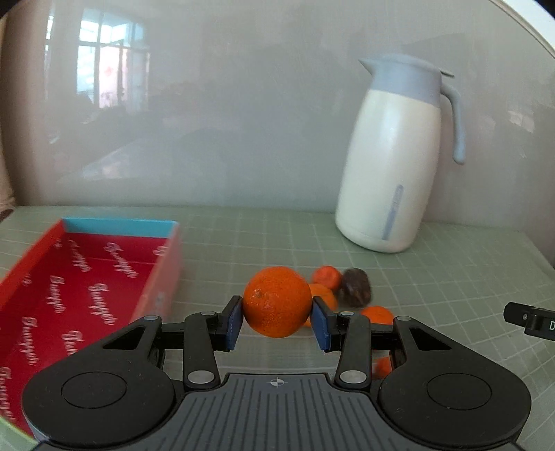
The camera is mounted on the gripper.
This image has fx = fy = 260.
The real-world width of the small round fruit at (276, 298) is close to 34 millimeters.
